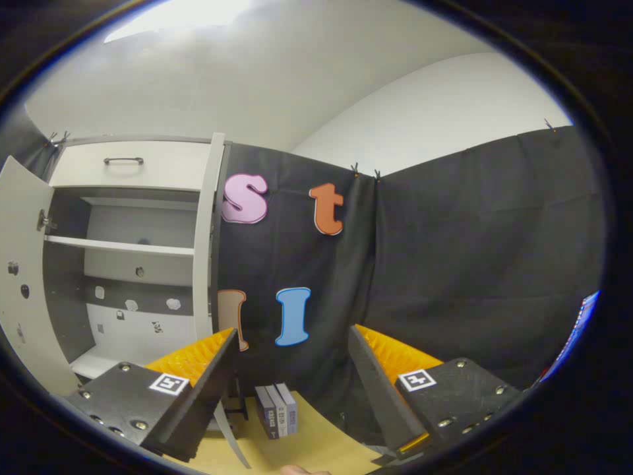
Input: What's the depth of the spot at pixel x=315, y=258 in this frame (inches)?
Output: Around 34 inches.
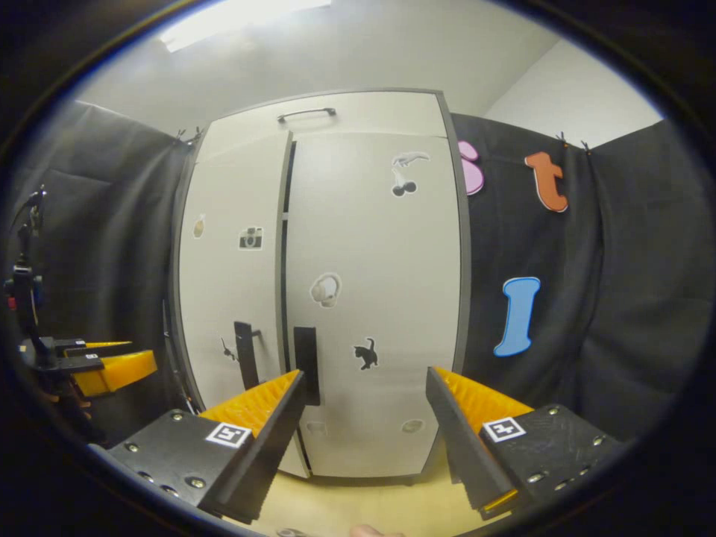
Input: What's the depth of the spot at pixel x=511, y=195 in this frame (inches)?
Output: Around 24 inches.
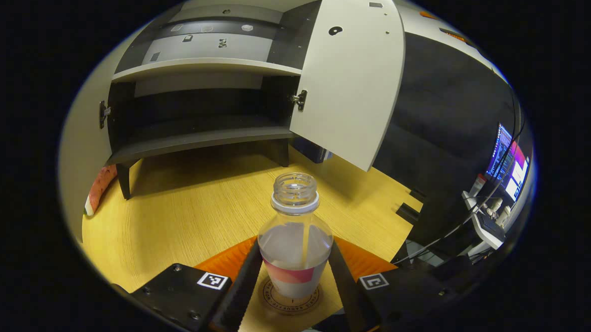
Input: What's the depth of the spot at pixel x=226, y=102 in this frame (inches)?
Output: Around 19 inches.
